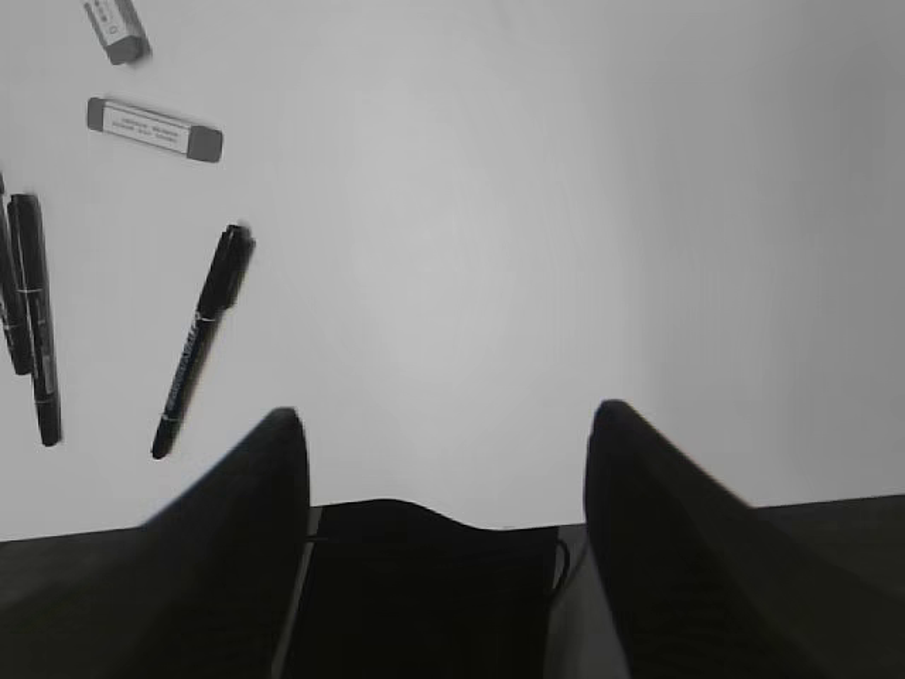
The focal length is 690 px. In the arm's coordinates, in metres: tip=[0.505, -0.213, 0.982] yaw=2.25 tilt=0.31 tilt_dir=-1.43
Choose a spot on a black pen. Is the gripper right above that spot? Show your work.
Black pen: at (234, 248)
Spot straight below the gripper: (560, 254)
Error right in the image: about -0.155 m
Error up in the image: about -0.002 m
Image right, in the arm's axes = (cos(yaw), sin(yaw)) = (cos(2.25), sin(2.25)) = (-0.628, 0.778)
Image up, in the arm's axes = (-sin(yaw), cos(yaw)) = (-0.778, -0.628)
Move = error right * image right + error up * image up = -0.155 * (-0.628, 0.778) + (-0.002) * (-0.778, -0.628) = (0.099, -0.119) m
New position = tip + move = (0.505, -0.213) + (0.099, -0.119) = (0.604, -0.332) m
Distance to move = sqrt(0.099^2 + (-0.119)^2) = 0.155 m
Lined up (within 0.02 m)? 0.155 >= 0.02, so no
